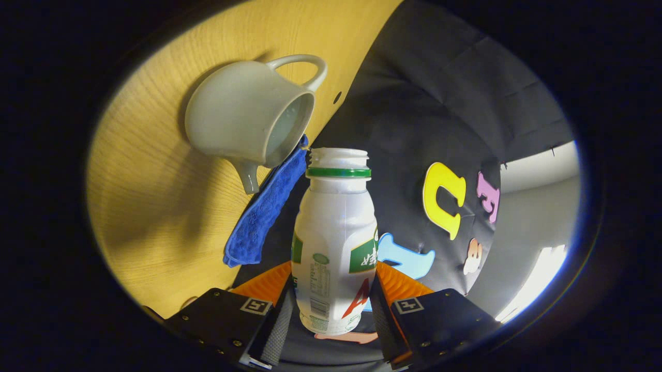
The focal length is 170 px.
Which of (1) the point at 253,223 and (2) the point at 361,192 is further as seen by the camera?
(1) the point at 253,223

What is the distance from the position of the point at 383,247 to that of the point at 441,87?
812mm

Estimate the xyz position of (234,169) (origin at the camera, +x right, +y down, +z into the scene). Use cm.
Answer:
(-12.0, -2.8, 17.7)

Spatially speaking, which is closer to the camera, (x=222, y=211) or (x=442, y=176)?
(x=222, y=211)

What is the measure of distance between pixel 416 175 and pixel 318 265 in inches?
23.53

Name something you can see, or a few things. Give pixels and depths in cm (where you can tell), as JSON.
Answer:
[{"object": "lidless white teapot", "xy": [243, 123]}, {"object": "blue cloth", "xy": [266, 209], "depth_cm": 32.1}, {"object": "wooden table", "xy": [149, 206]}]

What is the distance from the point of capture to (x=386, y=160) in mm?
553

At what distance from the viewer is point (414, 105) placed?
1.751 feet

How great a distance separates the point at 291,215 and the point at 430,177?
20.68 inches

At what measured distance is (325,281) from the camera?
0.08 metres

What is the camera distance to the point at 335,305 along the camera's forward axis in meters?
0.08

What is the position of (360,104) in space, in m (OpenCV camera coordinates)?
(0.108, -0.364, 0.542)

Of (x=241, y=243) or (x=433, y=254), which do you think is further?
(x=433, y=254)

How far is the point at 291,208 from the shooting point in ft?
1.55

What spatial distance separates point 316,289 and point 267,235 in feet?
1.35

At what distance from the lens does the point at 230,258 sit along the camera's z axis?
0.887 feet

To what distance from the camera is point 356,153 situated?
8.6 cm

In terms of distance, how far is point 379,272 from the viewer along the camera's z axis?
10.6 centimetres
